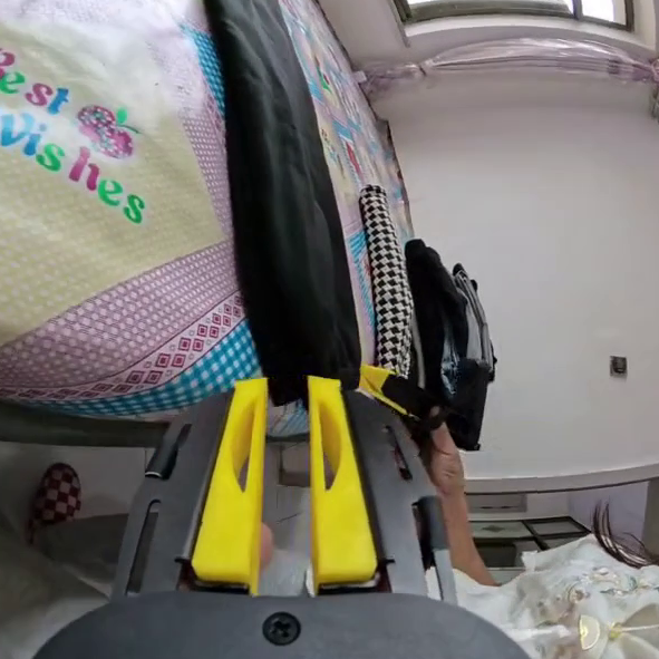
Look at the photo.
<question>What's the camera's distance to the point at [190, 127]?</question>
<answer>Roughly 16.2 centimeters.</answer>
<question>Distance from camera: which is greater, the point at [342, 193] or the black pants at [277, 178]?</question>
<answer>The point at [342, 193].</answer>
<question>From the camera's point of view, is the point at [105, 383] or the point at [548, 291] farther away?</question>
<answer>The point at [548, 291].</answer>
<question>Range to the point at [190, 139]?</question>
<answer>Roughly 16.2 centimeters.</answer>
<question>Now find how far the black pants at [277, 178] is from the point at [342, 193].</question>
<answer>Roughly 31.3 centimeters.</answer>
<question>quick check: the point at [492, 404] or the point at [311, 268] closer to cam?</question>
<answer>The point at [311, 268].</answer>
